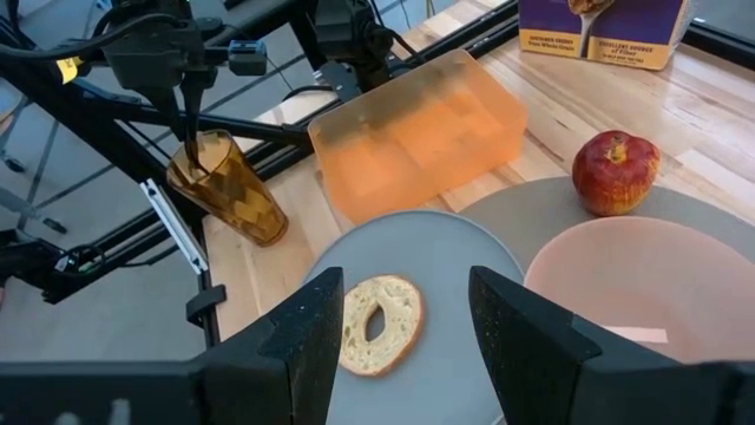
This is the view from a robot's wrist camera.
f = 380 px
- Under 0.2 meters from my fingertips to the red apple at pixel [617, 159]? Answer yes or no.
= No.
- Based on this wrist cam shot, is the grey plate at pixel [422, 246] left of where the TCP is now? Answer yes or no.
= No.
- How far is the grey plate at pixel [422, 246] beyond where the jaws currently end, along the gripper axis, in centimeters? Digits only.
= 31.2
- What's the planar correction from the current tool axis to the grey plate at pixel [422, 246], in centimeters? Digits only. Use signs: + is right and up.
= (4.5, -13.7)
